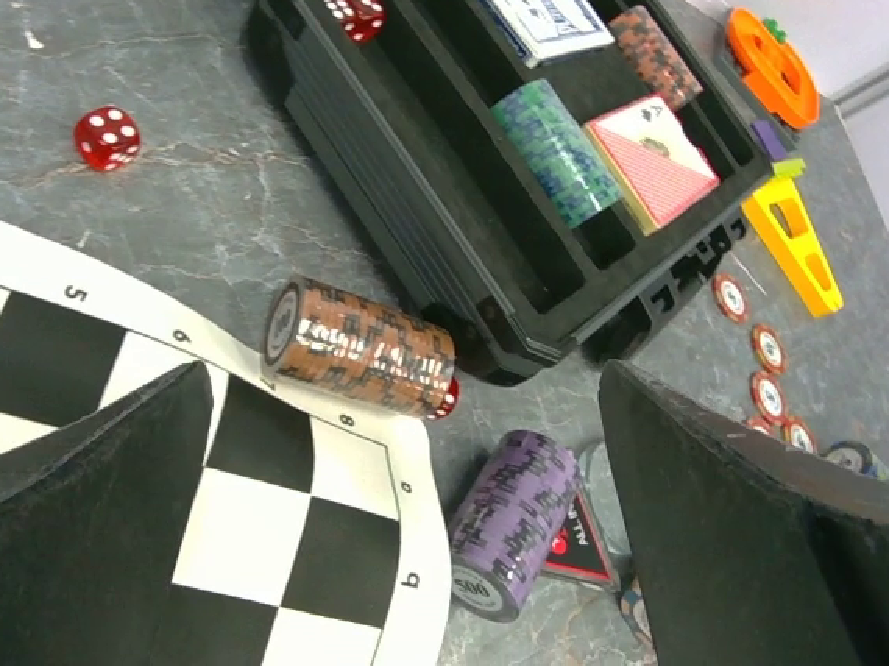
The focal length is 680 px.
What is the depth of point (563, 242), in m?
0.306
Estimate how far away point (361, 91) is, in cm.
27.3
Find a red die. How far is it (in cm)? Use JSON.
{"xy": [106, 131], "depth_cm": 24.3}
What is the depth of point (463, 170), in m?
0.318
